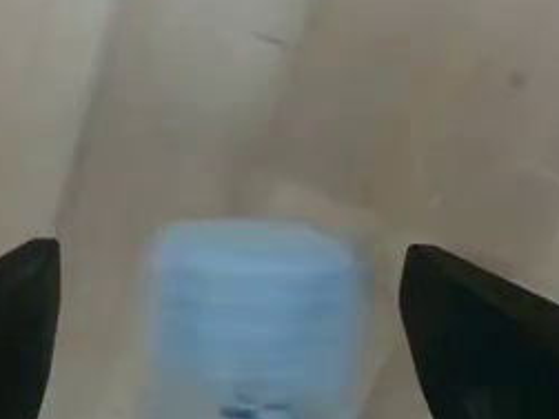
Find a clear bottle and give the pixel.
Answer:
(251, 369)

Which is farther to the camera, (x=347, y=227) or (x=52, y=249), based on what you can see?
(x=347, y=227)

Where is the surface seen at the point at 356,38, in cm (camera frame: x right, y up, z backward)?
(1.2, 2.7, -11.6)

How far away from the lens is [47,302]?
93 millimetres

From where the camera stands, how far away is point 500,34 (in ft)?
0.371

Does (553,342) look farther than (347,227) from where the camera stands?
No

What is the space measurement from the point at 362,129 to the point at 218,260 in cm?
3.2

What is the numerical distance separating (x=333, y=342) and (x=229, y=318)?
1.8cm

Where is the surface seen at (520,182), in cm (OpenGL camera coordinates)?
(3.7, 0.4, -11.8)

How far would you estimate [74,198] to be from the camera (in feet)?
0.420

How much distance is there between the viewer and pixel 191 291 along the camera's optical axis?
123mm

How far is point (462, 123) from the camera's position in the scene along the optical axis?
11.7cm

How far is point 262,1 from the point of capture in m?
0.116

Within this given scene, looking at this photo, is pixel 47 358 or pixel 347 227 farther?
pixel 347 227

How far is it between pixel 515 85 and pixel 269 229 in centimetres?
4.5

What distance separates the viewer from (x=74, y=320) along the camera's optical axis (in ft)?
0.440

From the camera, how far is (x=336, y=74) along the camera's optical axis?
0.117m
